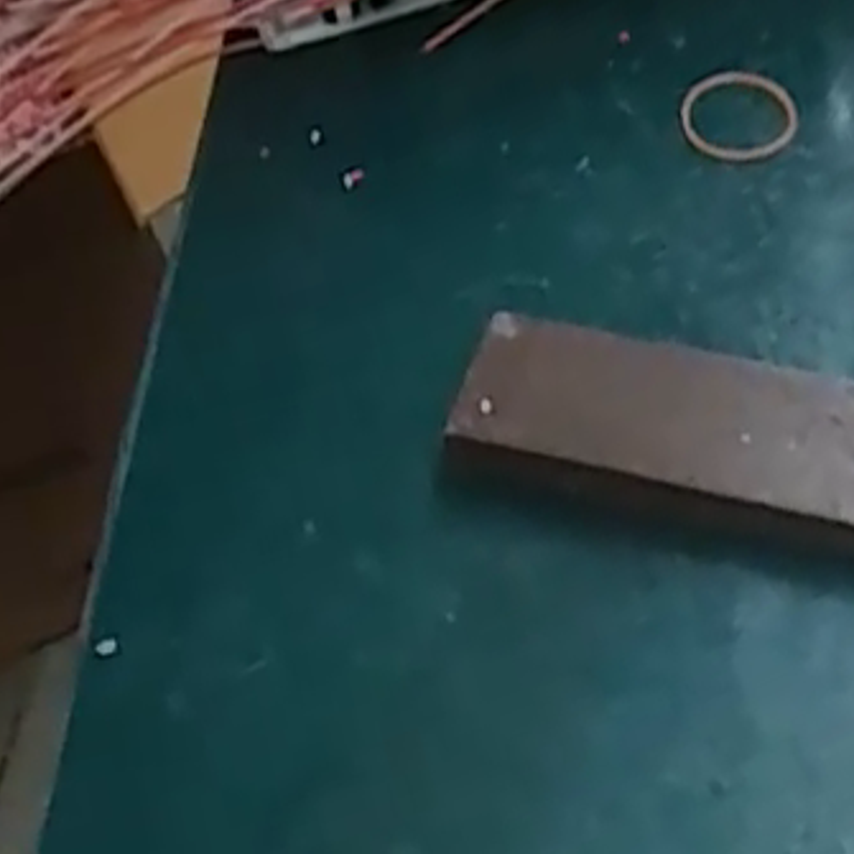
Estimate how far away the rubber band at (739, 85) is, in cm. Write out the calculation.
Endpoints: (678, 117), (798, 117)
Actual size ≈ 3.0 cm
Size in the image = 798 − 678 = 120 px
Focal length ≈ 1450 px
Depth = focal length × actual size / size in the image = 1450 × 3.0 / 120 = 36.2 cm
